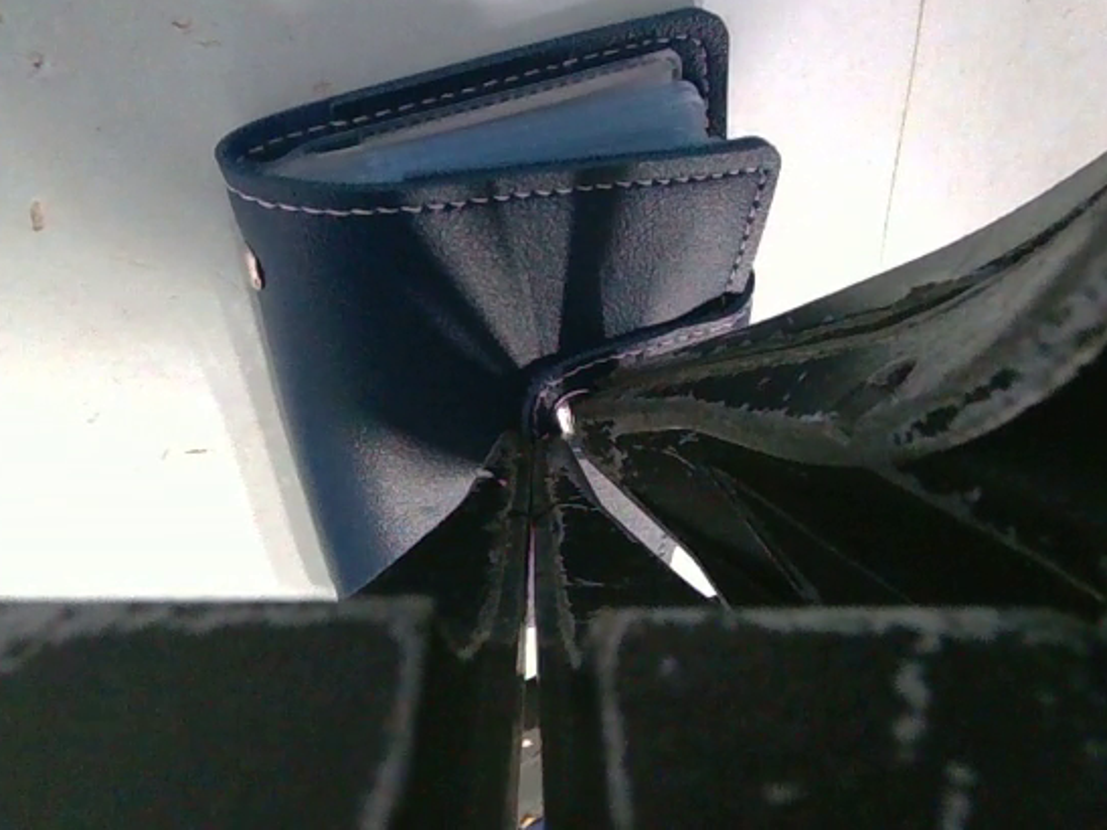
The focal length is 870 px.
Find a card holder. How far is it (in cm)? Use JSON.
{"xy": [456, 282], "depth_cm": 12.1}
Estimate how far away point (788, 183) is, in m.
0.154
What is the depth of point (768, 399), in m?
0.093
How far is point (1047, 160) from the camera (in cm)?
17.5
